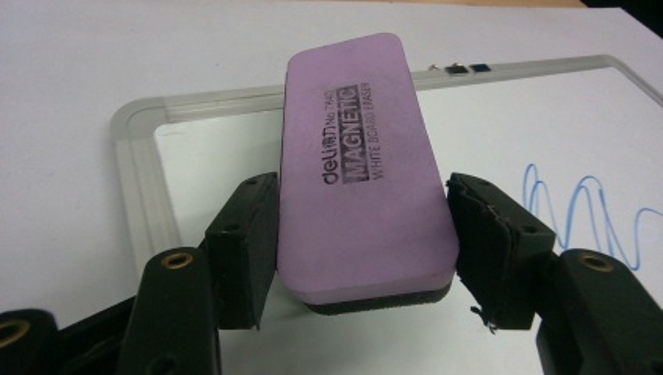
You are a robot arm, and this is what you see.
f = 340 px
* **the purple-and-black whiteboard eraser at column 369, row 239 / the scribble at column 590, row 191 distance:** 21.1 centimeters
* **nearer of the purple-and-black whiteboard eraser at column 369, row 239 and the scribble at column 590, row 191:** the purple-and-black whiteboard eraser
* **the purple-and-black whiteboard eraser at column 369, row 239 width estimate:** 4.3 centimeters
